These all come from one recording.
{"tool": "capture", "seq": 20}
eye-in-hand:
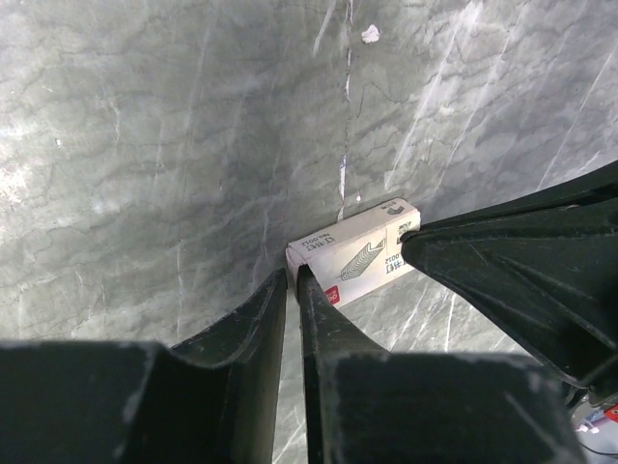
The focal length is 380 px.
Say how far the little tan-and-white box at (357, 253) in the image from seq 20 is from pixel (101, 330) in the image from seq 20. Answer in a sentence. The little tan-and-white box at (357, 253) in the image from seq 20 and pixel (101, 330) in the image from seq 20 are 9.8 centimetres apart.
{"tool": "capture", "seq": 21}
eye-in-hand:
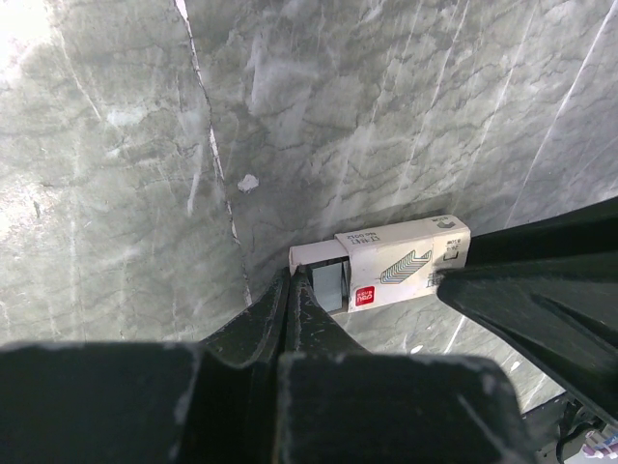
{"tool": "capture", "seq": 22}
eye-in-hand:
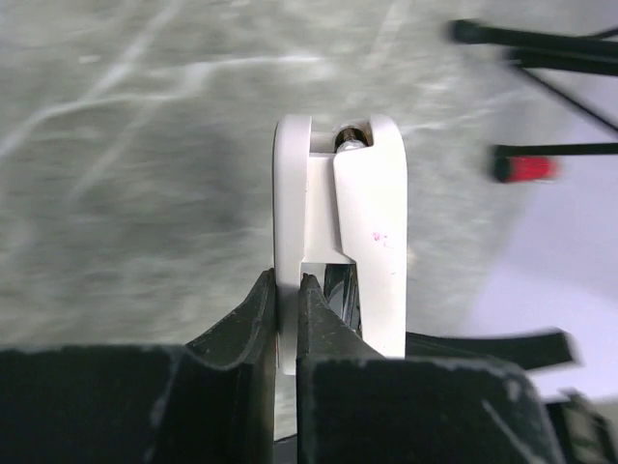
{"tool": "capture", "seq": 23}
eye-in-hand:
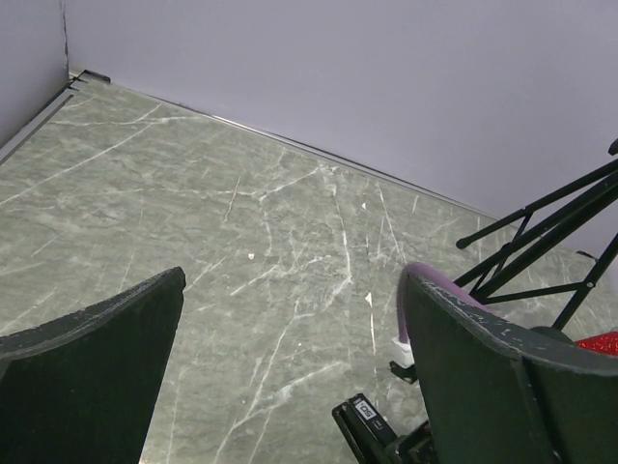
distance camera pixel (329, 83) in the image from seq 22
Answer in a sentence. Along the camera's viewing axis, pixel (329, 83) in the image from seq 22 is 24.2 centimetres out.
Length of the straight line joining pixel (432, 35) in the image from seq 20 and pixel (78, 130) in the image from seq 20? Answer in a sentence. A straight line from pixel (432, 35) in the image from seq 20 to pixel (78, 130) in the image from seq 20 would be 12.6 centimetres long.
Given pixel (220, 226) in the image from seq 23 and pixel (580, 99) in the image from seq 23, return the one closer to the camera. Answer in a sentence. Between pixel (220, 226) in the image from seq 23 and pixel (580, 99) in the image from seq 23, the one that comes first in depth is pixel (220, 226) in the image from seq 23.
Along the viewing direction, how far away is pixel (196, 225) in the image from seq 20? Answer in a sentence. Pixel (196, 225) in the image from seq 20 is at a depth of 13.3 centimetres.
